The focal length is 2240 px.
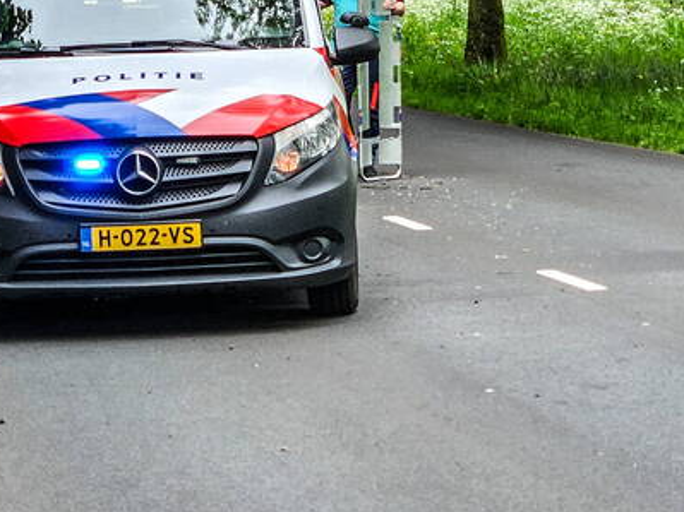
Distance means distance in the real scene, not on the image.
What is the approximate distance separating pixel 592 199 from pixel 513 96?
907cm

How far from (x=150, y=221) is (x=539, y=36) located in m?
23.4

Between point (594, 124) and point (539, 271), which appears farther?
point (594, 124)

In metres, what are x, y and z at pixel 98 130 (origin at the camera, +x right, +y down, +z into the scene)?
(-1.10, -0.57, 10.16)

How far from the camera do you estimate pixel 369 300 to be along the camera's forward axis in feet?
37.3

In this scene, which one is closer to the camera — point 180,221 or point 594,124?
point 180,221

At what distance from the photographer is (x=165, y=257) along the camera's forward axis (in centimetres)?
1025

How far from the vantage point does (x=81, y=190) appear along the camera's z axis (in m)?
10.2

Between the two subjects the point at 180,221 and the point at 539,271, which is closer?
the point at 180,221

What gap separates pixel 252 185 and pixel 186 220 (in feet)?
1.14

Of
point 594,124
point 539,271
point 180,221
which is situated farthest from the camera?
point 594,124

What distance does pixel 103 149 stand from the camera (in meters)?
10.2

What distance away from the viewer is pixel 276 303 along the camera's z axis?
11415 millimetres

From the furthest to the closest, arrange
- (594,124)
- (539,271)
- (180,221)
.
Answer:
1. (594,124)
2. (539,271)
3. (180,221)

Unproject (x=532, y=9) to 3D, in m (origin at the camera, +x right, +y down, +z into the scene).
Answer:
(3.57, -4.63, 41.78)

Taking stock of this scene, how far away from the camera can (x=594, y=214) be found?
587 inches

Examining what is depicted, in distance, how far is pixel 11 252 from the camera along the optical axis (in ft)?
33.4

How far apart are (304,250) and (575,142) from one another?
10.6 metres

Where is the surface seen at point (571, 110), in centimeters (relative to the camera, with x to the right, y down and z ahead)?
(237, -150, 2300)

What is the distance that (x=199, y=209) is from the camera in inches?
402

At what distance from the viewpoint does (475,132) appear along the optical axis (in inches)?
864

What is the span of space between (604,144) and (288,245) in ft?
34.9

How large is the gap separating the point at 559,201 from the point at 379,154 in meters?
1.96
